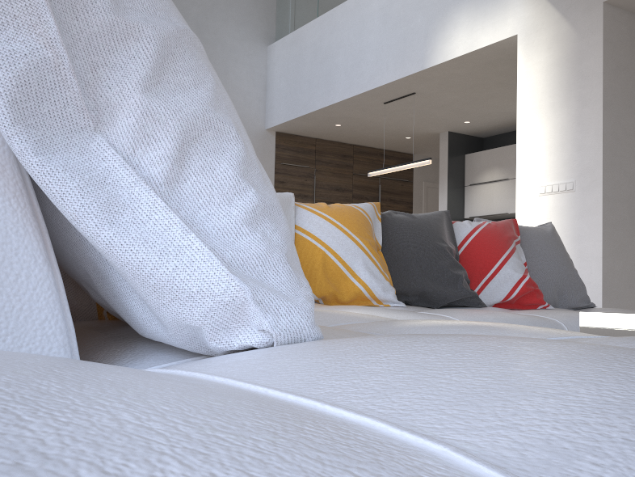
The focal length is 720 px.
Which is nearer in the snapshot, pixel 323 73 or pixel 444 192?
pixel 323 73

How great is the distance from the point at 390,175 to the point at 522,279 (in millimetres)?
7150

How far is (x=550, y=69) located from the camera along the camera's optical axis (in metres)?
5.23

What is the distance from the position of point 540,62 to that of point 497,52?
70 cm

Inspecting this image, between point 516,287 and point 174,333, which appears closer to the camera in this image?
point 174,333

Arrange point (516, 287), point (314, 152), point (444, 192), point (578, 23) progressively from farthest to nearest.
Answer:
1. point (314, 152)
2. point (444, 192)
3. point (578, 23)
4. point (516, 287)

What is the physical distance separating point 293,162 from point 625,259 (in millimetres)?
4999

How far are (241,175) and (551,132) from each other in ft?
16.2

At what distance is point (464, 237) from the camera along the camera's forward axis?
2.94 m

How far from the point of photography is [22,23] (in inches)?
20.4

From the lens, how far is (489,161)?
8532mm

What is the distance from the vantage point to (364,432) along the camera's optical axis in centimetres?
25

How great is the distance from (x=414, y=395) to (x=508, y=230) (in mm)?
2867

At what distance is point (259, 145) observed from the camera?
349 inches

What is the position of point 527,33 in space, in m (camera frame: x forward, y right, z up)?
(5.44, 1.59, 1.54)

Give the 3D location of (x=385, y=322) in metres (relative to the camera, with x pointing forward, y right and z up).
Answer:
(1.05, 0.10, -0.12)

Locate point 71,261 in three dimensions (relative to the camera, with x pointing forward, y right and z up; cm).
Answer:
(66, -23, -2)

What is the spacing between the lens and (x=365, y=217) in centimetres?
264

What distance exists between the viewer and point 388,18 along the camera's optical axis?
22.7 feet

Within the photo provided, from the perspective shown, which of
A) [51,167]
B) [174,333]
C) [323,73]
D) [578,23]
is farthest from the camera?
[323,73]

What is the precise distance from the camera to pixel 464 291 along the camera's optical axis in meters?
2.68

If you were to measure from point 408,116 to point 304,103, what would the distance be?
1.18 meters

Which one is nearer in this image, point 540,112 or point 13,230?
point 13,230
